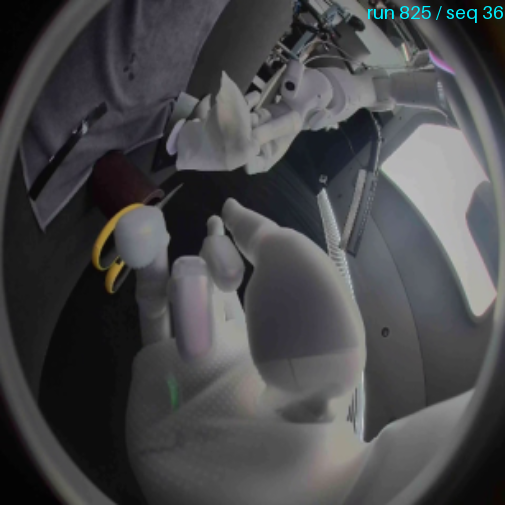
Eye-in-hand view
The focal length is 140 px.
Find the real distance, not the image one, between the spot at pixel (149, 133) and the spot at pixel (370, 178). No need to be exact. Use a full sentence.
Measured point to point, the spot at pixel (149, 133) and the spot at pixel (370, 178) are 0.8 meters apart.
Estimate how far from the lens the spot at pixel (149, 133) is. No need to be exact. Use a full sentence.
The camera is separated from the spot at pixel (149, 133) by 0.2 meters.
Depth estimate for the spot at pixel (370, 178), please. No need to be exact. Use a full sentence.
The spot at pixel (370, 178) sits 0.5 meters from the camera.
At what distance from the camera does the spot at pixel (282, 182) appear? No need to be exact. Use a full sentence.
The distance between the lens and the spot at pixel (282, 182) is 1.7 meters.
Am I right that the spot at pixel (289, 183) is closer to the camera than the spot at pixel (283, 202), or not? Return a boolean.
false
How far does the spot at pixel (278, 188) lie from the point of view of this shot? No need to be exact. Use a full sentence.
The distance from the camera to the spot at pixel (278, 188) is 1.5 meters.
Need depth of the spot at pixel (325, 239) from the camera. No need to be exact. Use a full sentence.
The camera sees the spot at pixel (325, 239) at a depth of 1.7 meters.
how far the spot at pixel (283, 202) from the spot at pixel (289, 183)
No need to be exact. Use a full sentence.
A straight line from the spot at pixel (283, 202) to the spot at pixel (289, 183) would be 0.5 meters long.
